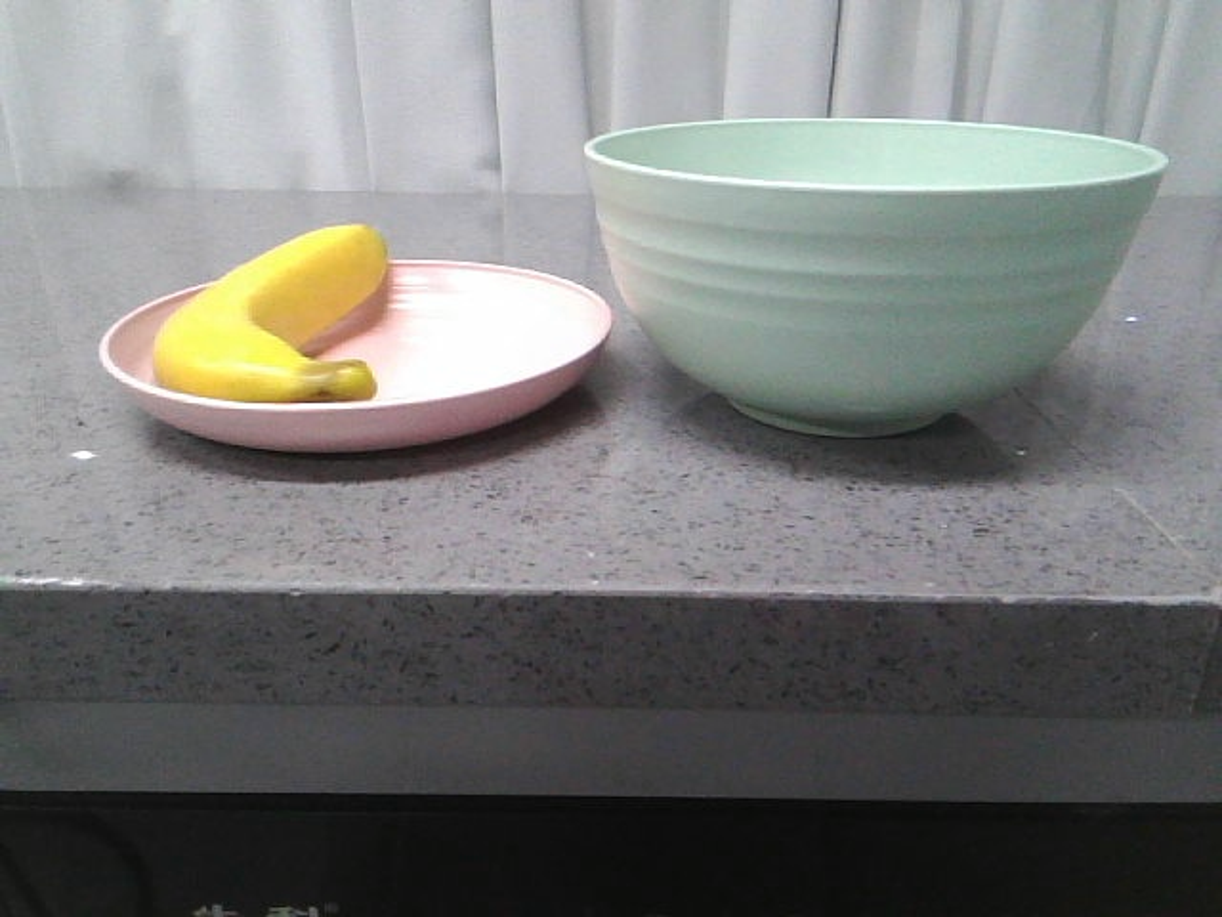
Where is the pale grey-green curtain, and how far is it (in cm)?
(1148, 71), 81.4 cm
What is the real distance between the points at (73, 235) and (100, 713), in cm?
71.4
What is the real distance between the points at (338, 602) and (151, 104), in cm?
73.4
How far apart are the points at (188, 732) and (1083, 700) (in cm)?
26.8
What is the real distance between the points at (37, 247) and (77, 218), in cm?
6.0
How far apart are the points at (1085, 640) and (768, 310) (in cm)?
12.7
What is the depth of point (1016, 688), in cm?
26.0
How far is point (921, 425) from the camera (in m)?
0.346
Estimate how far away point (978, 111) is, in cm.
81.8
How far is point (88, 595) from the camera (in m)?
0.256
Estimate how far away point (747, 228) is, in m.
0.270
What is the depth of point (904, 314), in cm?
27.2
